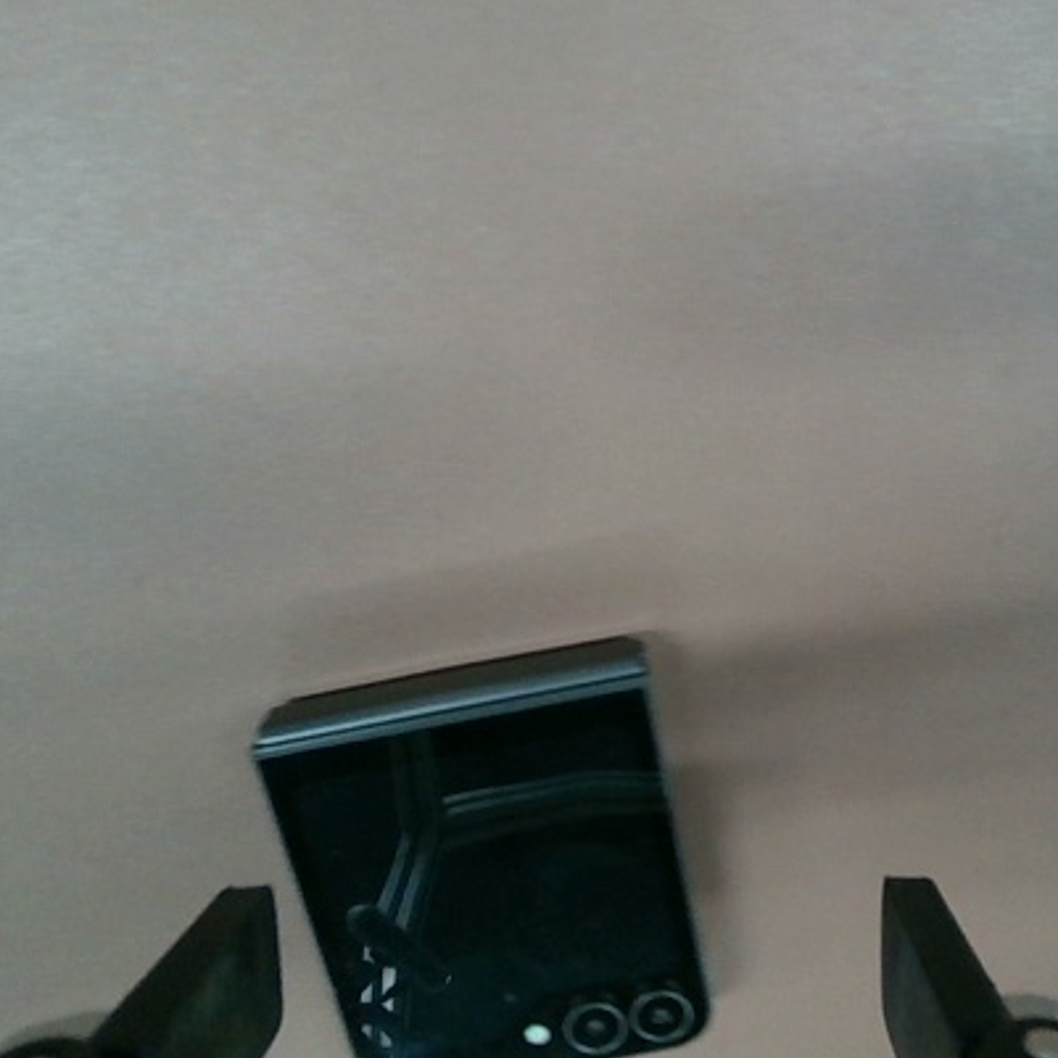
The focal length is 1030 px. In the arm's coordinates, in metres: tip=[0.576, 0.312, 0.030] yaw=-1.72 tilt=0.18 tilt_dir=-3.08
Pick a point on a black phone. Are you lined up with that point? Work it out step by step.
Black phone: at (473, 813)
Where the gripper would land: (587, 825)
Gap right in the picture ~ -0.020 m
Gap up in the picture ~ 0.004 m
Picture right, in the arm's axes = (cos(yaw), sin(yaw)) = (cos(-1.72), sin(-1.72)) = (-0.149, -0.989)
Picture up, in the arm's axes = (-sin(yaw), cos(yaw)) = (0.989, -0.149)
Move = gap right * picture right + gap up * picture up = -0.020 * (-0.149, -0.989) + 0.004 * (0.989, -0.149) = (0.007, 0.019) m
Goal = tip + move = (0.576, 0.312) + (0.007, 0.019) = (0.583, 0.331) m
Distance to move = sqrt(0.007**2 + 0.019**2) = 0.02025 m
Lined up (within 0.02 m)? 0.02025 >= 0.02, so no
